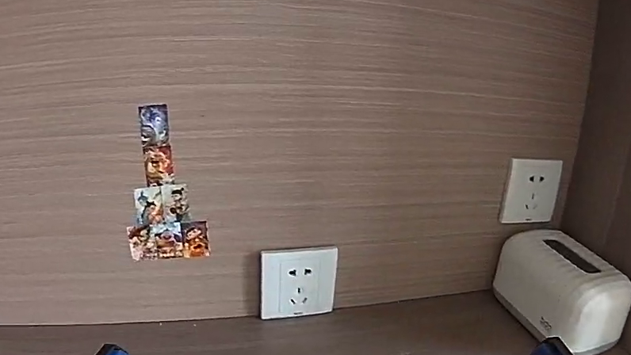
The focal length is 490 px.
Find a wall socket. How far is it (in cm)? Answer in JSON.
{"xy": [300, 280], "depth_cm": 53.1}
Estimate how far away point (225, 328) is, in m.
0.52
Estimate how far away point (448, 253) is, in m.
0.58
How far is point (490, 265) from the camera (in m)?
0.61
